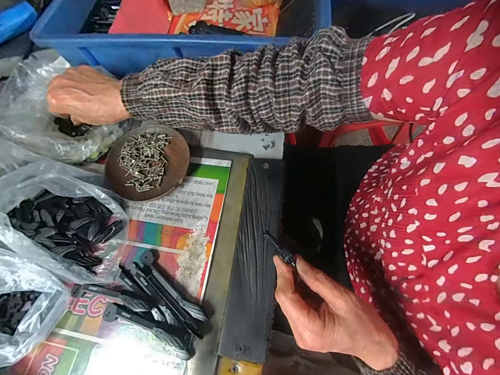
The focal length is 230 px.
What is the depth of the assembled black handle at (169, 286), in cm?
25.9
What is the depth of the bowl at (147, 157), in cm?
32.0
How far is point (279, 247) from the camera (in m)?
0.24
